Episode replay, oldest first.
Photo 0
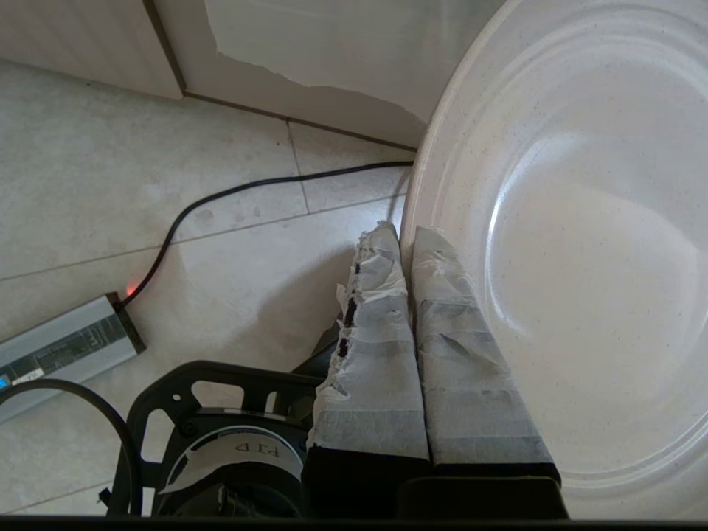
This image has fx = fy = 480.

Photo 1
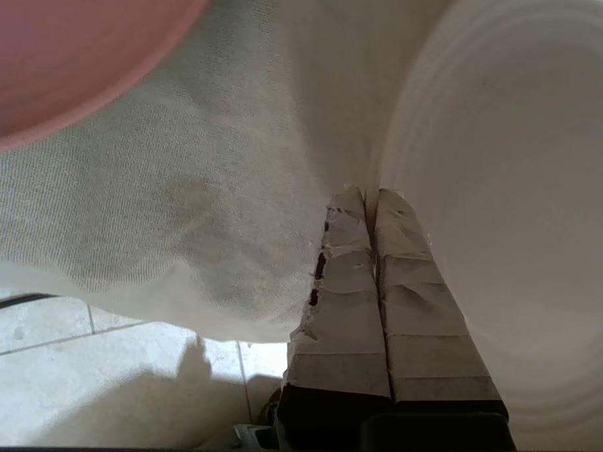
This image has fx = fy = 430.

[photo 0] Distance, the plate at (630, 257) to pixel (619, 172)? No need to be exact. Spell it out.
three centimetres
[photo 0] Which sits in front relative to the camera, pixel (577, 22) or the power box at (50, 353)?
pixel (577, 22)
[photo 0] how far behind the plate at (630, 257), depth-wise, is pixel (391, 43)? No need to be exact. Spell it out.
twenty-six centimetres
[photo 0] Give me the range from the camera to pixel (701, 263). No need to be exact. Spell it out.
eighteen centimetres
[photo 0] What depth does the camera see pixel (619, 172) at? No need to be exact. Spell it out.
seventeen centimetres
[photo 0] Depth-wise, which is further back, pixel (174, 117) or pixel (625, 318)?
pixel (174, 117)
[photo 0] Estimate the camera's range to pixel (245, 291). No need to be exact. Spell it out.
seventy-nine centimetres
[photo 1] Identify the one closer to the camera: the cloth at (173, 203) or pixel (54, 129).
pixel (54, 129)
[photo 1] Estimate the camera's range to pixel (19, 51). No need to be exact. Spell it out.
thirteen centimetres
